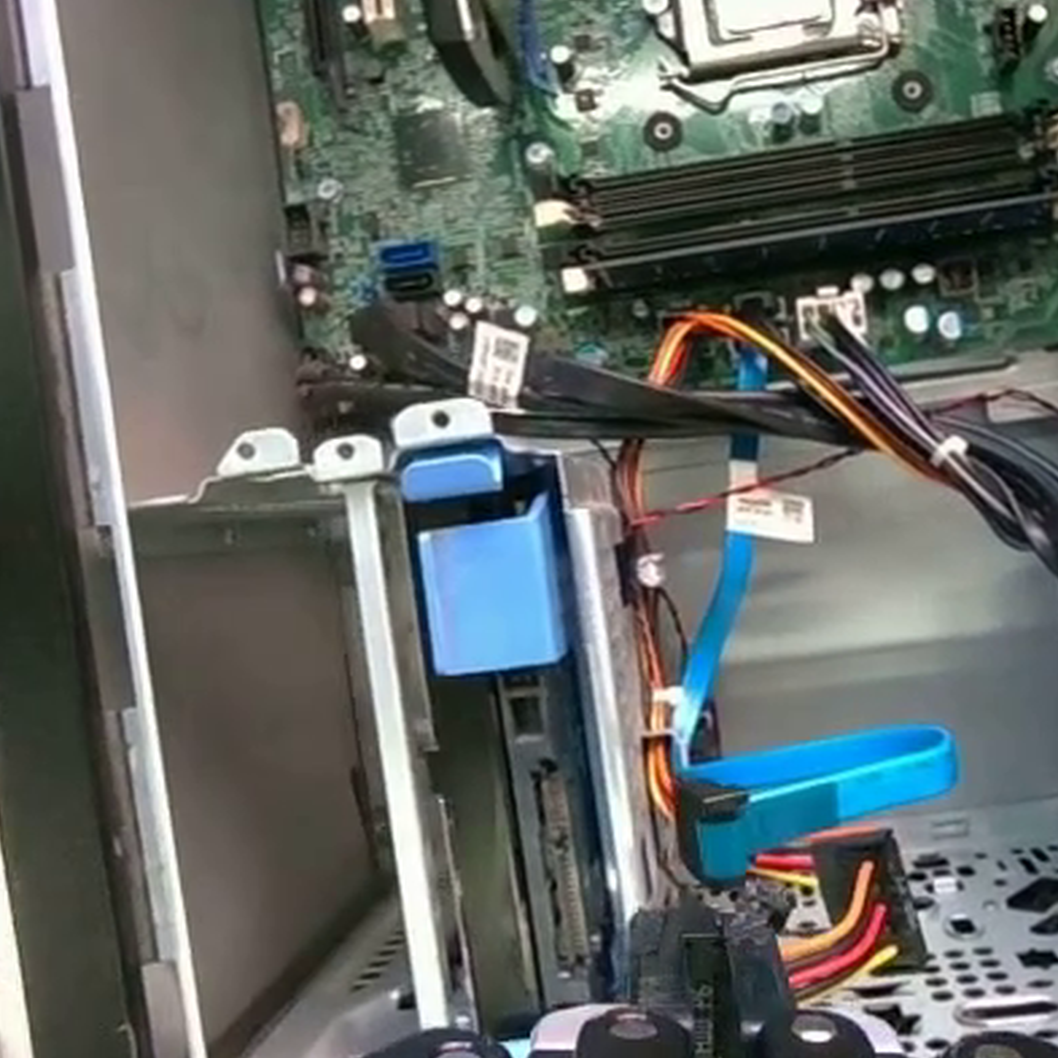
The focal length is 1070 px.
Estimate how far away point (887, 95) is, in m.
0.31
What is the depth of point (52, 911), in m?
0.18
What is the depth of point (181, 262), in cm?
26.4
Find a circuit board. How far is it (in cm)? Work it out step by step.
Pixel: (389, 154)
Edge pixels: (278, 125), (970, 125)
Apparent size = 970 − 278 = 692 px
True size ≈ 20.8 cm
Depth = focal length × true size / apparent size = 1070 × 20.8 / 692 = 32.2 cm
